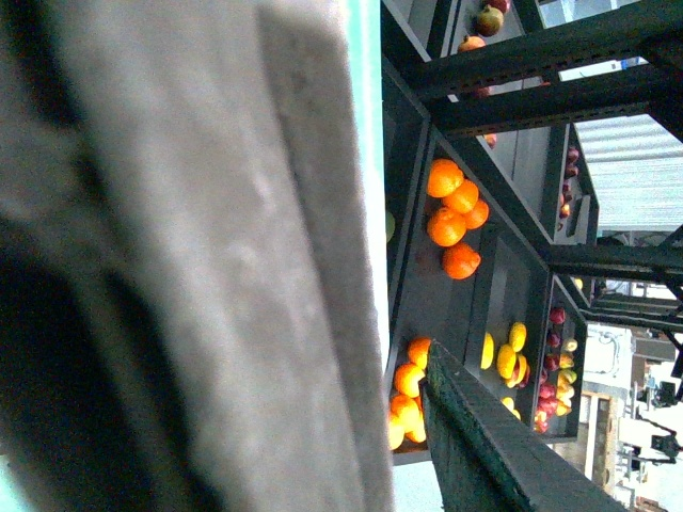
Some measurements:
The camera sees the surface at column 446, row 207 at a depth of 99.9 cm.
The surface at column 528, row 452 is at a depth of 6.6 cm.
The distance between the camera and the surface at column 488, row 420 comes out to 7.3 cm.
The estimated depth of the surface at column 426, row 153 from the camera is 91.0 cm.
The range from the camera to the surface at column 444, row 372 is 8.5 cm.
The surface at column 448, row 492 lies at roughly 5.9 cm from the camera.
